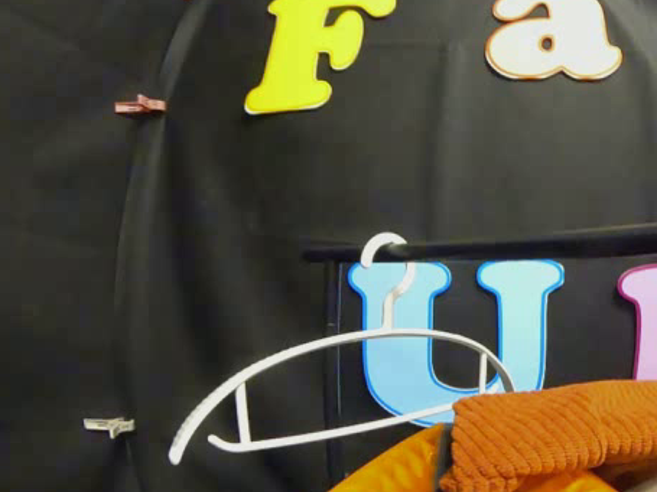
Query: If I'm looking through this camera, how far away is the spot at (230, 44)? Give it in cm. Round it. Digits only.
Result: 94
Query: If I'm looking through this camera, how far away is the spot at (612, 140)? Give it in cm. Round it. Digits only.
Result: 59
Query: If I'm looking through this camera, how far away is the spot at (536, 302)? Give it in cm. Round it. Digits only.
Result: 60
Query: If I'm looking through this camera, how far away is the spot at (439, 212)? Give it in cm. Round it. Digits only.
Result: 70
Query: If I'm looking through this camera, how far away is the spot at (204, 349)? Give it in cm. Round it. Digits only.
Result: 86
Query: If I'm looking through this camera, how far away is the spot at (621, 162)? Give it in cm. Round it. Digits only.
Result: 58
